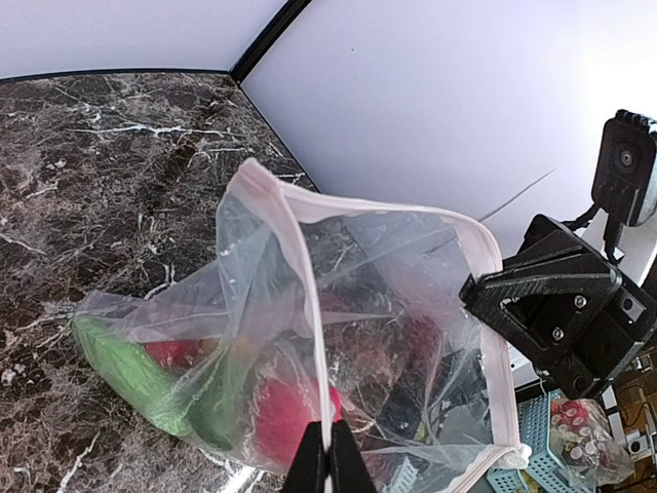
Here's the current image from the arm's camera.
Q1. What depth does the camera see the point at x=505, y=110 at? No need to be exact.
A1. Close to 549 mm.

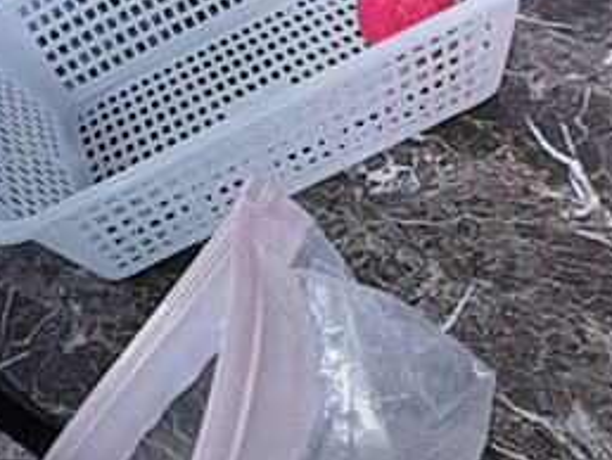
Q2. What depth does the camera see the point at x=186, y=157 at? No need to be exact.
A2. Close to 394 mm.

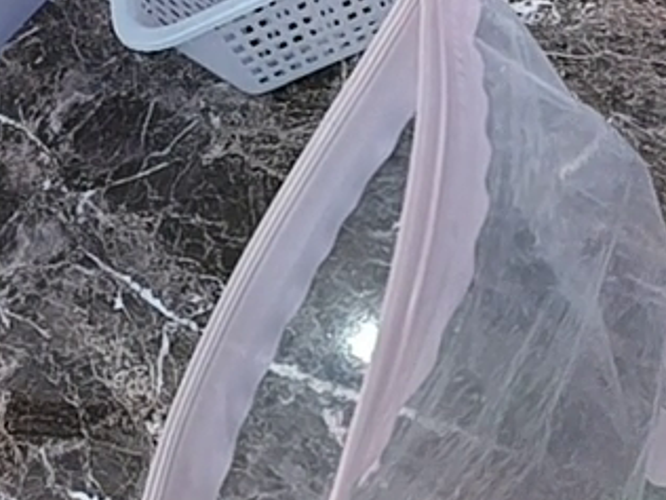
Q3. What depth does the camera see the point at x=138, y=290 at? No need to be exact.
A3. Close to 407 mm.

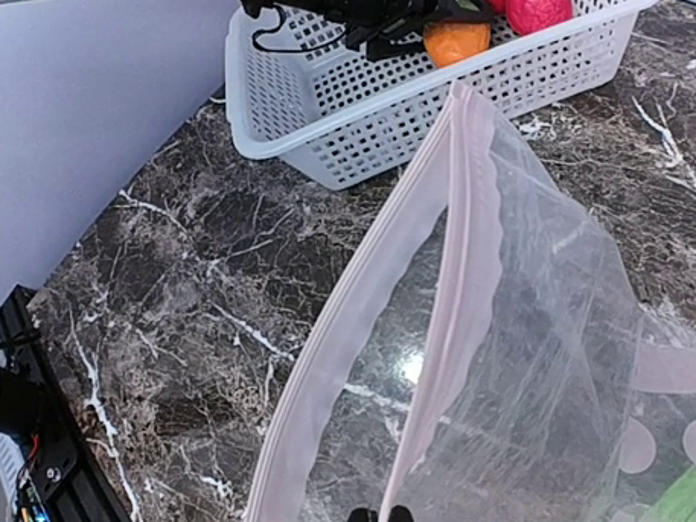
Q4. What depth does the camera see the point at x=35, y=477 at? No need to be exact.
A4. Close to 412 mm.

